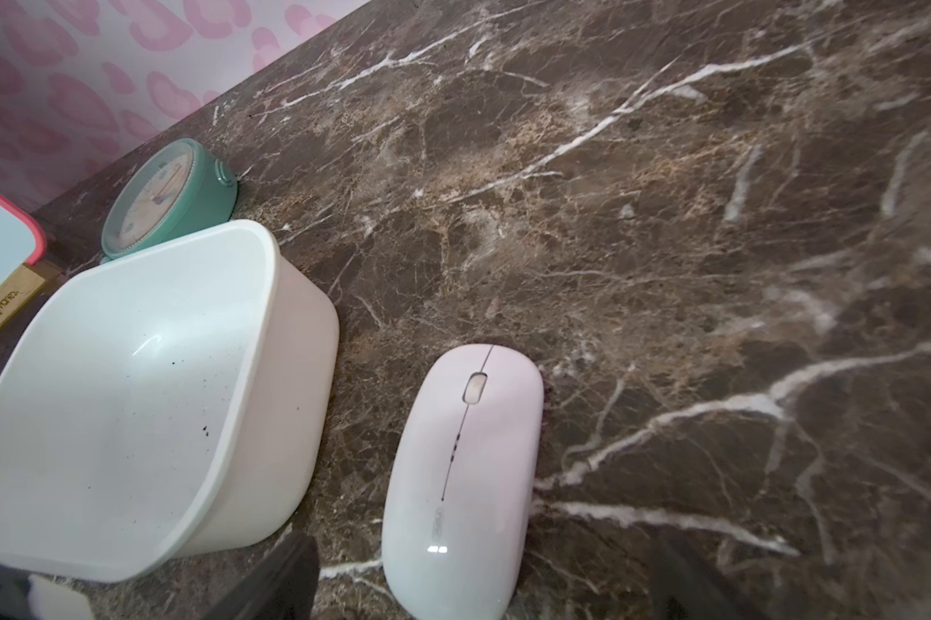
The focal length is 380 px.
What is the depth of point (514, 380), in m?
0.17
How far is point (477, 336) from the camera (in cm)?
20.4
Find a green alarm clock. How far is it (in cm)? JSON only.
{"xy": [176, 198], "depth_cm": 32.3}
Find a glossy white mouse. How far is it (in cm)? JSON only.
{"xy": [455, 516], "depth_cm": 14.3}
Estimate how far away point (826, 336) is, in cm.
14.5
